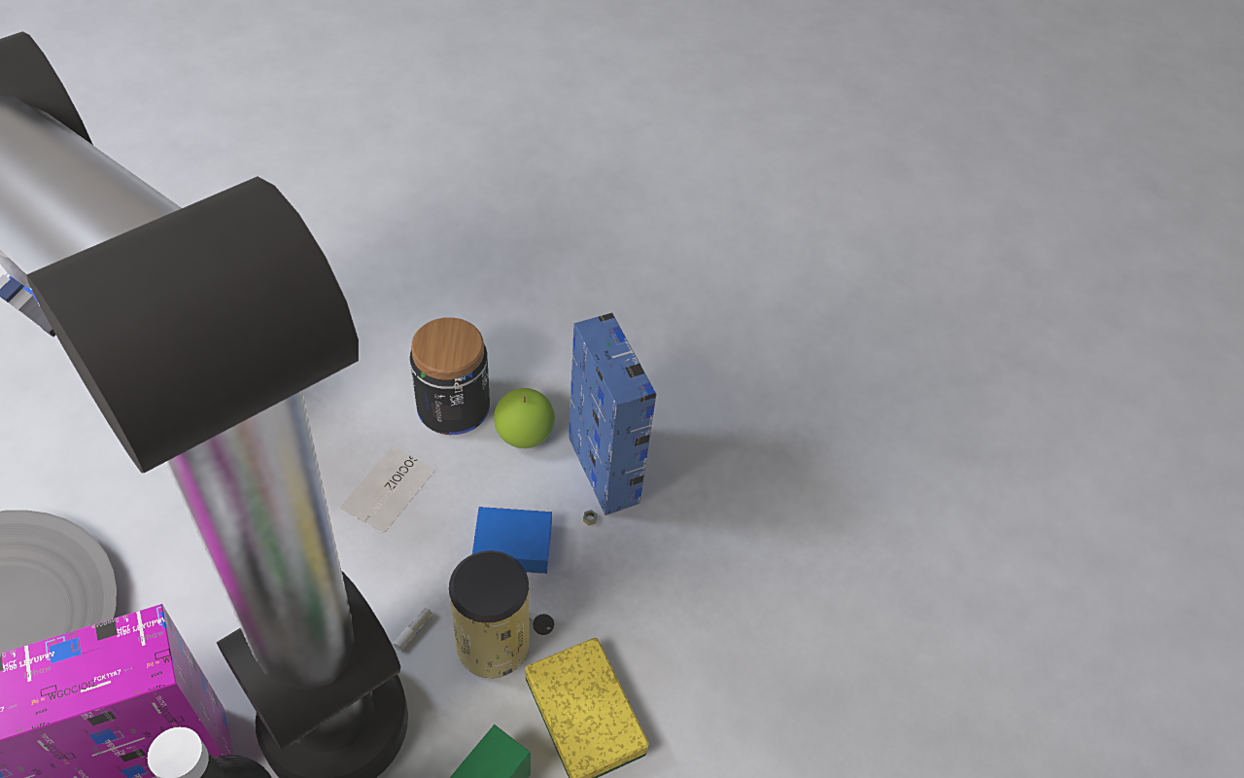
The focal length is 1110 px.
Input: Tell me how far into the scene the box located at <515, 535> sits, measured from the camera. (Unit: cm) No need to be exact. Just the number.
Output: 105
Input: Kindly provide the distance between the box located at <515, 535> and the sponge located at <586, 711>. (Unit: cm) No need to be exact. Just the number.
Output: 18
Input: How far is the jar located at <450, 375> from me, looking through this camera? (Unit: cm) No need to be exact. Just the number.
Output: 107
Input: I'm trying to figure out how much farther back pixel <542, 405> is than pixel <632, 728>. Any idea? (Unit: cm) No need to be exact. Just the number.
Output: 17
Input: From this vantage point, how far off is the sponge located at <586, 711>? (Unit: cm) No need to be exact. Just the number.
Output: 96
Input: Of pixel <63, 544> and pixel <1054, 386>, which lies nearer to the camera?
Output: pixel <63, 544>
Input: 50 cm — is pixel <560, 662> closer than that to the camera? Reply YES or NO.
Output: NO.
